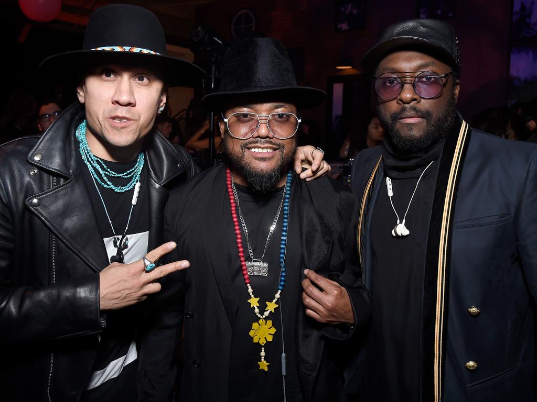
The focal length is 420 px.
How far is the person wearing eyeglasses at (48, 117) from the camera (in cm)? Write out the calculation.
Edge pixels: (58, 104), (38, 128)
True size ≈ 34.3 cm
Apparent size = √((58 - 38)² + (128 - 104)²) = 31 px
Distance from the camera = focal length × true size / apparent size = 420 × 34.3 / 31 = 464.7 cm
